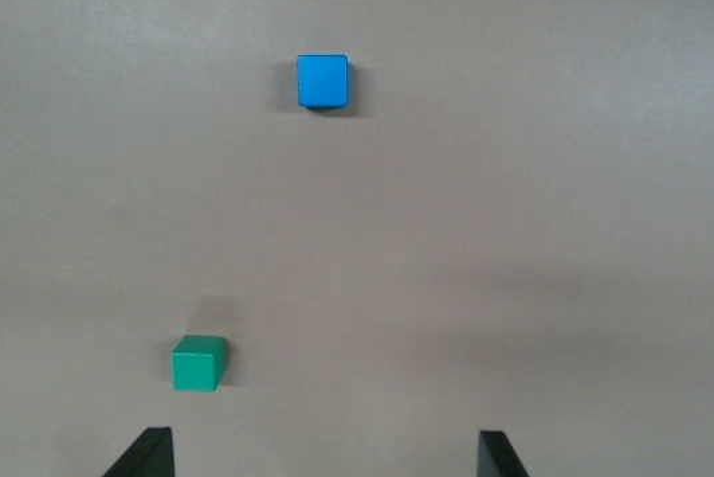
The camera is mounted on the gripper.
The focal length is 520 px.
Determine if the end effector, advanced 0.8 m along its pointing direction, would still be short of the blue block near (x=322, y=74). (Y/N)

N

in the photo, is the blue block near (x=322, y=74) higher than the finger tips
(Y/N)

Y

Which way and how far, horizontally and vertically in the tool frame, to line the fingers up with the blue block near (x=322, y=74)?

Left: 1.1 in, then up: 7.8 in

